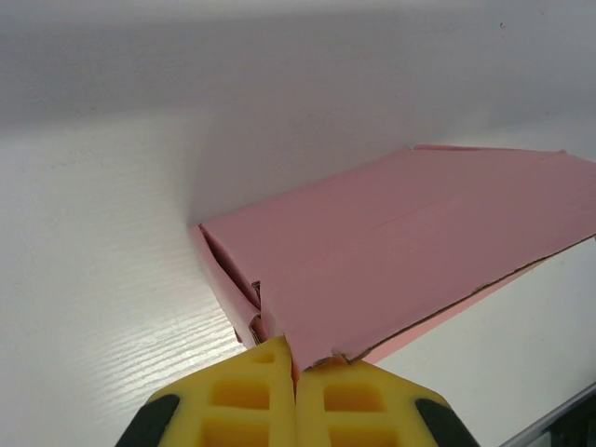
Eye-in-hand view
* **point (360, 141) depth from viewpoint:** 22 cm
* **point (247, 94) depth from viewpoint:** 19 cm
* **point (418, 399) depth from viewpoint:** 6 cm
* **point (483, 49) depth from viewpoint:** 25 cm
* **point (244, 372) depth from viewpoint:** 7 cm
